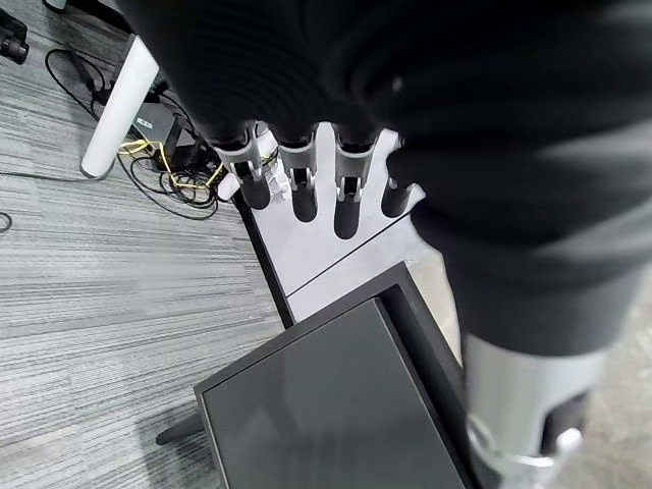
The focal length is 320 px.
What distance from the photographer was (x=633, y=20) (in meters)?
0.04

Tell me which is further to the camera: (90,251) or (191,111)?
(90,251)

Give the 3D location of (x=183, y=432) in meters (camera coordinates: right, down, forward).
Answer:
(-0.252, 0.287, 0.556)

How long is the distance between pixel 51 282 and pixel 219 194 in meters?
0.51

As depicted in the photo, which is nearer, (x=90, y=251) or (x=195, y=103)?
(x=195, y=103)

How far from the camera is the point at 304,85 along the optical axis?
2.53 inches

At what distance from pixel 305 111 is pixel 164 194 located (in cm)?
95.6

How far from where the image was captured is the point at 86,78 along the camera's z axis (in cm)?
87.4

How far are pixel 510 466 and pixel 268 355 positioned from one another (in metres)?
0.35

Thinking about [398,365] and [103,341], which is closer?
[398,365]

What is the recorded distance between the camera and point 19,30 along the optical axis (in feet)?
2.45

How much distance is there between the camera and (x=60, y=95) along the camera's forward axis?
31.84 inches

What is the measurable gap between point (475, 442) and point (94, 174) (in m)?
0.92

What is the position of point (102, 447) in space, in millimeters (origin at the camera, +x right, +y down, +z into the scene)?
(-384, 307, 545)

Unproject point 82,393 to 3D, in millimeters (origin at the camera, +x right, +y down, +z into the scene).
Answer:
(-430, 222, 561)

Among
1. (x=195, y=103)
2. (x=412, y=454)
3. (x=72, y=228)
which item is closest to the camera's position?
(x=195, y=103)

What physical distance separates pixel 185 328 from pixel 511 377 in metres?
0.79

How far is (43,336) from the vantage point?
561 mm

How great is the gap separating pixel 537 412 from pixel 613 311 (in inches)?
1.56

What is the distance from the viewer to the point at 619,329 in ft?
0.20

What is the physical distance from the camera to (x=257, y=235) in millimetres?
1042

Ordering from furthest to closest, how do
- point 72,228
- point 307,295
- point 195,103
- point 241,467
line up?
point 307,295 > point 72,228 > point 241,467 > point 195,103

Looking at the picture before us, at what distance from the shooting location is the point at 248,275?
3.244 feet
